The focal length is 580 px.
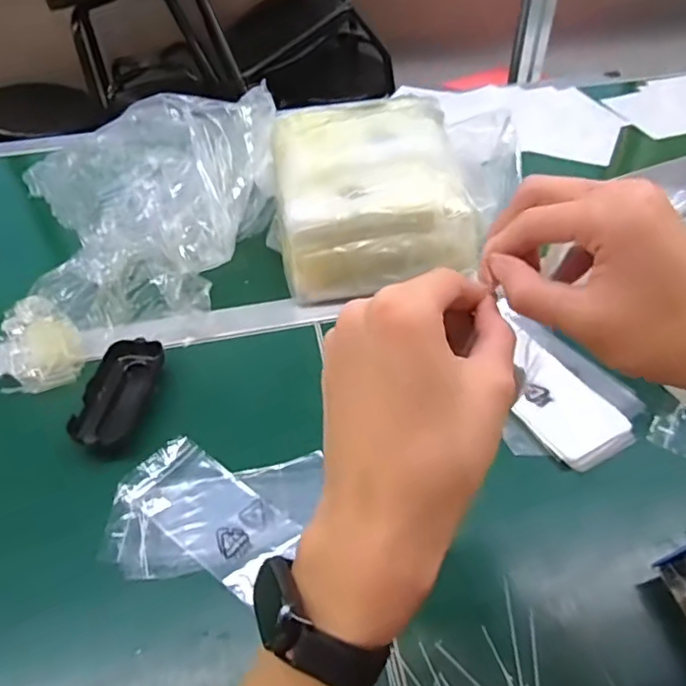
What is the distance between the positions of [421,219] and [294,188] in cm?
12.7

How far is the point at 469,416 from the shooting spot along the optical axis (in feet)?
0.72

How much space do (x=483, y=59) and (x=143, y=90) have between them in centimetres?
116.2

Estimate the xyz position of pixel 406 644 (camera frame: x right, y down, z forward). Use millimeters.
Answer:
(41, 191, 366)

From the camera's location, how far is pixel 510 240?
0.898ft

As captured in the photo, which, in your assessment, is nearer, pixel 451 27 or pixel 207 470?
pixel 207 470

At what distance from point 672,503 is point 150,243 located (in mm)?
492

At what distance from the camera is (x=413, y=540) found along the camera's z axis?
8.31 inches

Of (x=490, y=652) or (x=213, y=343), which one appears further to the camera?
(x=213, y=343)

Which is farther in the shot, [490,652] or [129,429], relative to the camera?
[129,429]

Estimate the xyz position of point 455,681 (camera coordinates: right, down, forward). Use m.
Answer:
(0.069, 0.208, 0.354)

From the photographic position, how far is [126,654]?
0.38 m

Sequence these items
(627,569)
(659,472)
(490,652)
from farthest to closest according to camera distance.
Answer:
(659,472) → (627,569) → (490,652)

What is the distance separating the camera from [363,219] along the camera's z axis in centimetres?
53.4

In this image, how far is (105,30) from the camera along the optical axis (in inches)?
61.21

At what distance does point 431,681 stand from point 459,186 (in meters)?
0.40

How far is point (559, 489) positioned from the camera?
448 mm

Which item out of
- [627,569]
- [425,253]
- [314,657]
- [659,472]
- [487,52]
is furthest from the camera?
[487,52]

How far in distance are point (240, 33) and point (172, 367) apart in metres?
1.32

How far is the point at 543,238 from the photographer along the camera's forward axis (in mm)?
262

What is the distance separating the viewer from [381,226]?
1.762 feet

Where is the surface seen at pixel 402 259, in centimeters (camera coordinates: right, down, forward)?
(5.8, -8.0, 55.8)

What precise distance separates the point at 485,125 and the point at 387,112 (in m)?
0.11
